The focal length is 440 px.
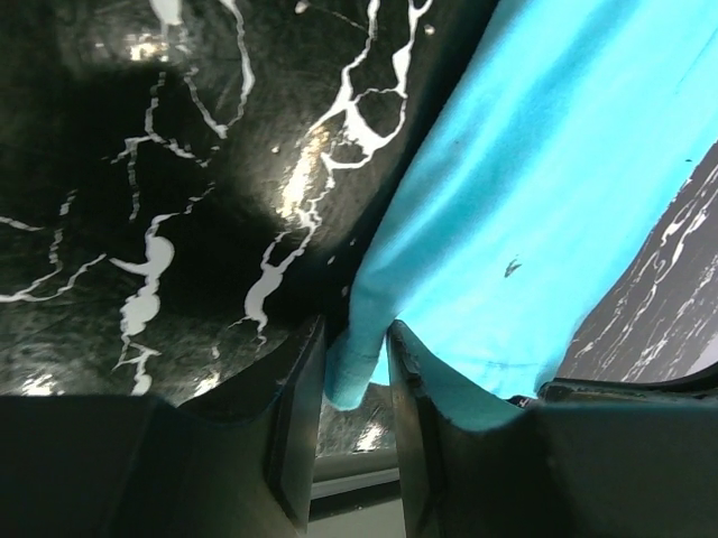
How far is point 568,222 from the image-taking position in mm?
201

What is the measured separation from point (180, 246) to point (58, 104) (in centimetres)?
3.9

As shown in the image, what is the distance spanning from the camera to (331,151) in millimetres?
122

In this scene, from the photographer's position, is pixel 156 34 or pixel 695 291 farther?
pixel 695 291

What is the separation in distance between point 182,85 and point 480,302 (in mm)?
145

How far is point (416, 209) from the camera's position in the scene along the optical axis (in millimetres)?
144

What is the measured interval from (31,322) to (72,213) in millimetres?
28

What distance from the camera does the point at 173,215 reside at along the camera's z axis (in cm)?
10.5

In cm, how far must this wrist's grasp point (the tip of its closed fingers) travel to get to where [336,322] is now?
1.1

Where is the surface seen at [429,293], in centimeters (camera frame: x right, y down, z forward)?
(2.6, 0.8, 16.6)

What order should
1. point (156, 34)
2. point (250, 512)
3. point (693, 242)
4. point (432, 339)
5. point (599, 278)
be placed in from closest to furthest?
point (250, 512) → point (156, 34) → point (432, 339) → point (599, 278) → point (693, 242)

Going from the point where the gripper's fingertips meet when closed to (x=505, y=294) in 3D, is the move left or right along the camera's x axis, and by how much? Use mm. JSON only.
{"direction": "right", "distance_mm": 69}

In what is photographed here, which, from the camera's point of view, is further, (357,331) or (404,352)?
(357,331)

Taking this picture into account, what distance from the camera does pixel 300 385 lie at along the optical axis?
0.298ft

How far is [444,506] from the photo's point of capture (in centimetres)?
6.3

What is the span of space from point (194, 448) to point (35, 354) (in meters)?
0.09

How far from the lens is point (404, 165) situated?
13.9cm

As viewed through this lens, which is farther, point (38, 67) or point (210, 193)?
point (210, 193)

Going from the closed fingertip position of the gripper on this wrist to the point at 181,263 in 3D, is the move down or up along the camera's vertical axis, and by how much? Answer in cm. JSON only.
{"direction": "up", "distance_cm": 2.2}

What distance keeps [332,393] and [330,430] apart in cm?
3.2

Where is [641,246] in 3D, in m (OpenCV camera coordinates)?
(0.171, -0.017, 0.265)

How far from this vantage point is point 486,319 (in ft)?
0.67

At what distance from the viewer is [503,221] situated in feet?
0.56

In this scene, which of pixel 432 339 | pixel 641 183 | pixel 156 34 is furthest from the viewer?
pixel 641 183

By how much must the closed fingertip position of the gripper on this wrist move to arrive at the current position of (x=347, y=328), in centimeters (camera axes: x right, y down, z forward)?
(-0.3, 0.1, 0.9)

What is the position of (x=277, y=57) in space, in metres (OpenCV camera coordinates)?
(-0.019, -0.050, 0.101)

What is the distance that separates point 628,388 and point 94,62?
31.2 cm
